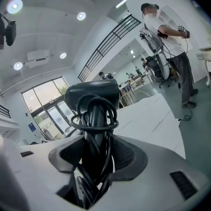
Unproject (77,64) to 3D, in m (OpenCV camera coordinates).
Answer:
(-2.388, -3.701, 4.556)

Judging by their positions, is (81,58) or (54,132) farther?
(81,58)

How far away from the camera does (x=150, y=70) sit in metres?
2.42

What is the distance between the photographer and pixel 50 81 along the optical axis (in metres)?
3.63

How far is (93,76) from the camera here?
4.48 metres

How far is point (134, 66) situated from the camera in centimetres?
520.7

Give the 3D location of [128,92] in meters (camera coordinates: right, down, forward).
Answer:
(0.865, -0.483, 2.284)

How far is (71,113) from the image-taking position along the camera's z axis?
4.24 metres

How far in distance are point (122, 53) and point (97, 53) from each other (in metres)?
1.69

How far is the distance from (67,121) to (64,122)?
10.84 inches

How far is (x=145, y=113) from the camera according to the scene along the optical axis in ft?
1.30

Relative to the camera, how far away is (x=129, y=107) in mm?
601

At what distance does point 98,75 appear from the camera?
4556 mm

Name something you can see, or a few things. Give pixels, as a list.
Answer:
- hair dryer (90, 95)
- black cord (106, 124)

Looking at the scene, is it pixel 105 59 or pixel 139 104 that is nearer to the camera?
pixel 139 104

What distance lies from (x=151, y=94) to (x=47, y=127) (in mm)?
5529

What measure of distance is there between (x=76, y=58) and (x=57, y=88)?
3.12m

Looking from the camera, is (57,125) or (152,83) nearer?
(152,83)
